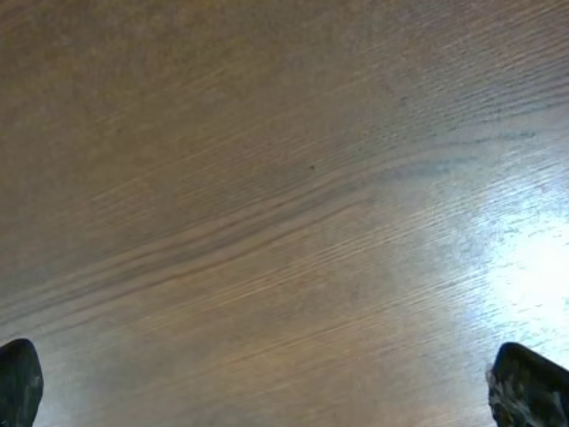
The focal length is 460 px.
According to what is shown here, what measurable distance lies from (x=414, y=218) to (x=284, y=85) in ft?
0.361

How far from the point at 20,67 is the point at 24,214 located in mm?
87

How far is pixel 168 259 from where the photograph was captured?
28.3 centimetres

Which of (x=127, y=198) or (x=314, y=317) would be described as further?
(x=314, y=317)

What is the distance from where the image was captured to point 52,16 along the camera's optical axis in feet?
0.758

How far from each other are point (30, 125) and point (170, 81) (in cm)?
8.5

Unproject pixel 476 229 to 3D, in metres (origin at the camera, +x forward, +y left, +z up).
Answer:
(0.282, -0.116, -0.010)

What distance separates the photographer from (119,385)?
317mm

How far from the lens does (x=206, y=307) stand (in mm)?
296

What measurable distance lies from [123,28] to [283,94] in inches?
3.56

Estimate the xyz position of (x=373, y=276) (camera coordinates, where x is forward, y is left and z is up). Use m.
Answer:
(0.291, -0.056, -0.039)

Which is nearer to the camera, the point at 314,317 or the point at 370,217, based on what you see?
the point at 370,217

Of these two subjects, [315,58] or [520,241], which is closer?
[315,58]

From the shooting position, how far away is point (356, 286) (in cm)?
29.4

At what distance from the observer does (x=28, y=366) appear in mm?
90

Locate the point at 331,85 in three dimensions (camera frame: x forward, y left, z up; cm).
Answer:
(24.9, -2.5, 6.9)

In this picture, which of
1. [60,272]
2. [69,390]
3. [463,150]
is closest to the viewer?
[463,150]

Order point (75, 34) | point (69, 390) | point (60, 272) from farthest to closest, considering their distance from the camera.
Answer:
point (69, 390), point (60, 272), point (75, 34)

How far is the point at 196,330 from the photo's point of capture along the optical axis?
11.90 inches

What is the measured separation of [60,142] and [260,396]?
0.703 ft

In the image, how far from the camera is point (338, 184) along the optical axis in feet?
0.883

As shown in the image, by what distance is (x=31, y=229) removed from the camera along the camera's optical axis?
27.3 centimetres

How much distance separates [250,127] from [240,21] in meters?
0.055
